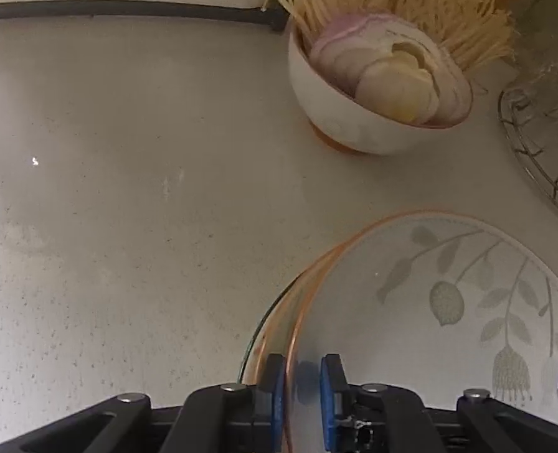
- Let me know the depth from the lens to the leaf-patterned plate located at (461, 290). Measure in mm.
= 210
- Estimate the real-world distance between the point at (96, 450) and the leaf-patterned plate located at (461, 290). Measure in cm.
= 18.4
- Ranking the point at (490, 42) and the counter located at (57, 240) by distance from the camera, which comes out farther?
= point at (490, 42)
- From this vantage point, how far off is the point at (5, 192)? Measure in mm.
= 217
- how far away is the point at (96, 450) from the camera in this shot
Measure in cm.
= 7.0
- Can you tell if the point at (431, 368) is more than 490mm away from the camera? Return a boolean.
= false
